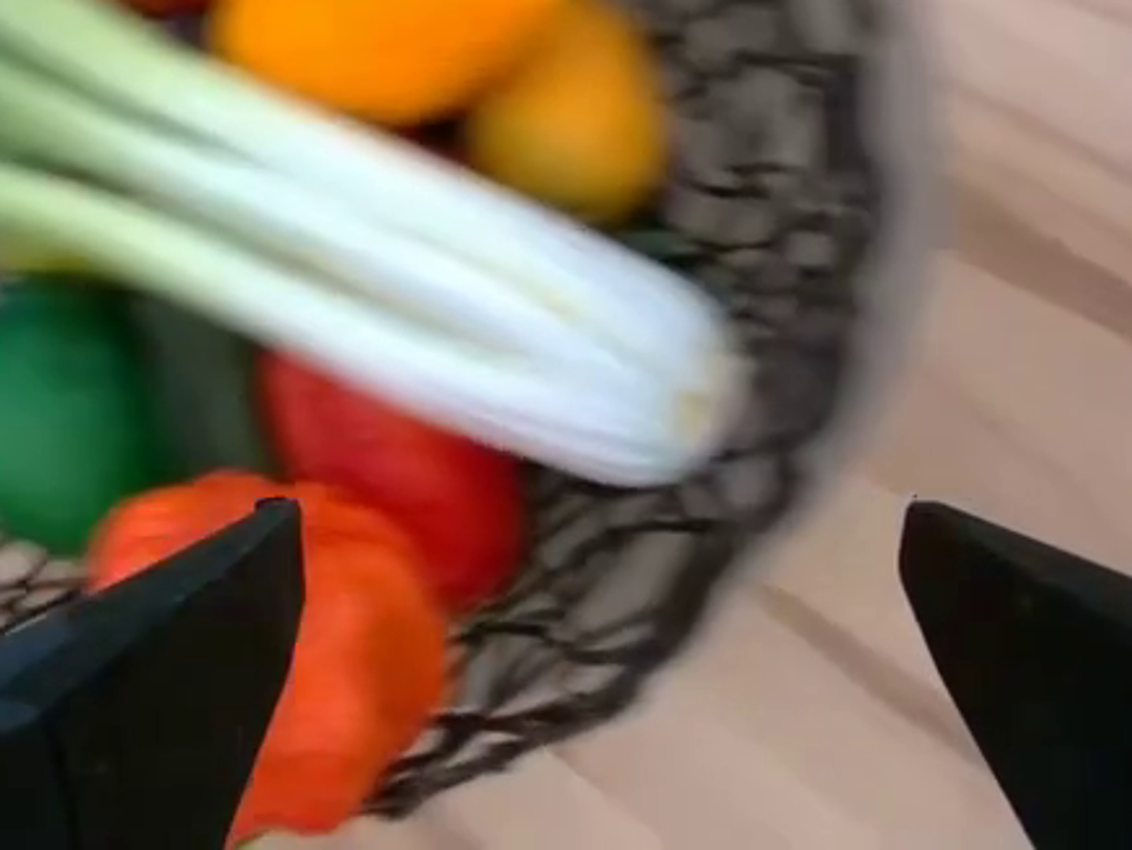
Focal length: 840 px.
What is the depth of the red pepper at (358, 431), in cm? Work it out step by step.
Real span ≈ 8.9 cm
Edges: (262, 353), (517, 561)
Span in pixels = √((517 − 262)² + (561 − 353)²) = 329 px
Depth = focal length × real span / span in pixels = 840 × 8.9 / 329 = 22.7 cm
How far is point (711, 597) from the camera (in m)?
0.170
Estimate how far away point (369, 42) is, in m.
0.205
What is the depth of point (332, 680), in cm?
15.5
